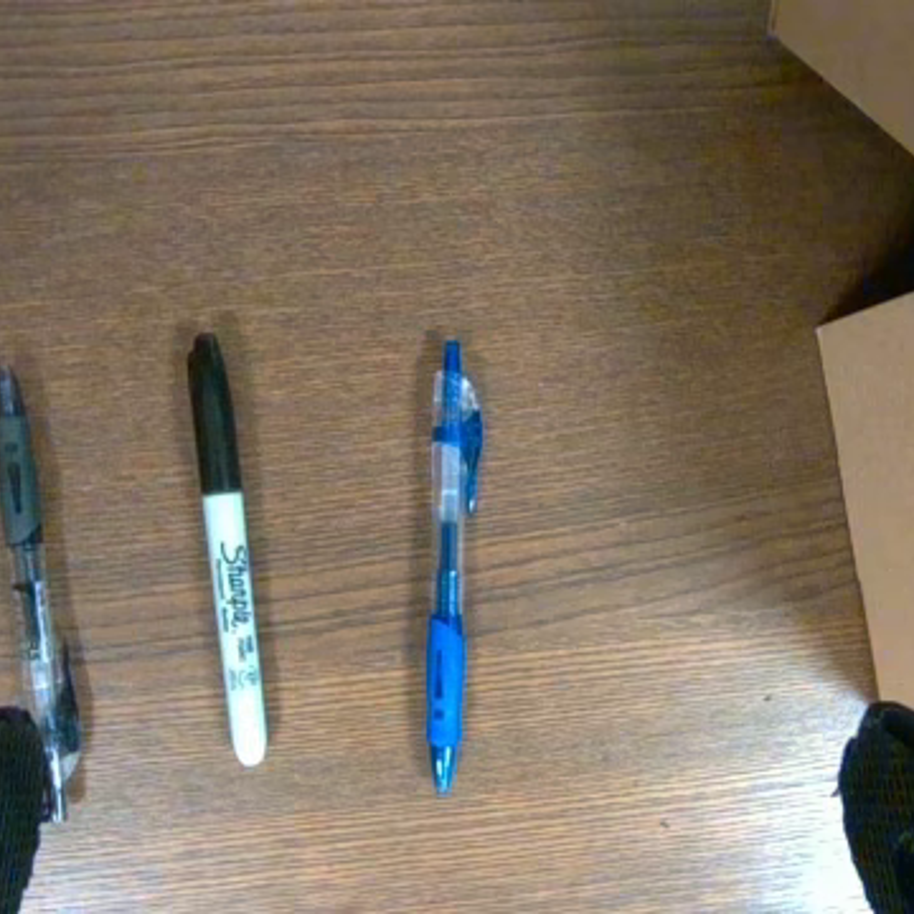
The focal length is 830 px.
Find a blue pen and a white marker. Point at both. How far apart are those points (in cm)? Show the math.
Blue pen: at (460, 427), depth ≈ 26.5 cm
White marker: at (206, 366), depth ≈ 26.0 cm
Offset in the image plane ≈ 8.2 cm
Depth offset = 26.5 − 26.0 = 0.5 cm
Total distance = √(offset in the image plane² + depth offset²) = √(8.2² + 0.5²) = 8.2 cm
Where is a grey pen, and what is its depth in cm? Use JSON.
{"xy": [46, 671], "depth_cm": 25.8}
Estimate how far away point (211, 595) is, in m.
0.267
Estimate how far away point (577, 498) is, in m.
0.274
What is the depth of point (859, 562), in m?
0.276
